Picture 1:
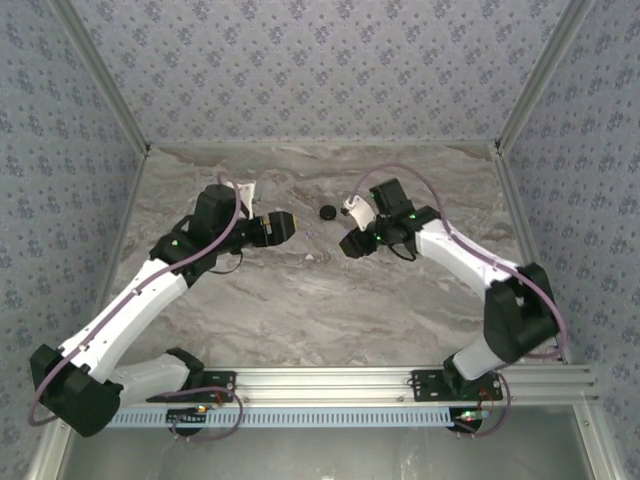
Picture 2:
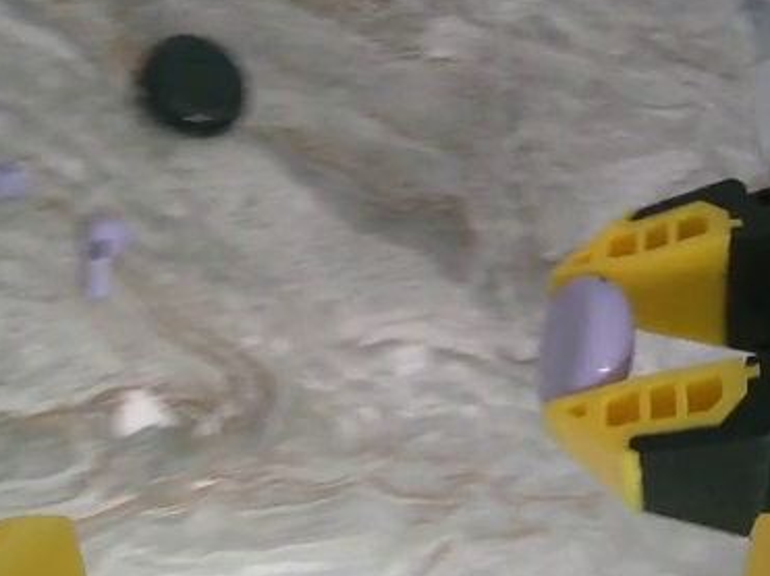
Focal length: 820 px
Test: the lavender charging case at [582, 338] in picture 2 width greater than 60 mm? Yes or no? No.
